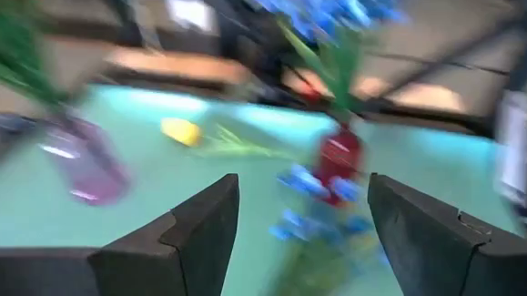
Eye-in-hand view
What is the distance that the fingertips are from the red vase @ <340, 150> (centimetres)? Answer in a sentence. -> Measured from the fingertips, the red vase @ <340, 150> is 24.1 cm away.
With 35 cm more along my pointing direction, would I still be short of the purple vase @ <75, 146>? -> no
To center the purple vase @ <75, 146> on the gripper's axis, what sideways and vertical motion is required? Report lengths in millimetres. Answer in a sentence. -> In the gripper frame, pointing the fingers straight at the purple vase @ <75, 146> calls for a shift of 245 mm left and 71 mm down.
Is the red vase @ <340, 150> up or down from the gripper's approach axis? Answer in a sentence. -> To aim directly at the red vase @ <340, 150>, the end effector must shift, in its own frame, down.
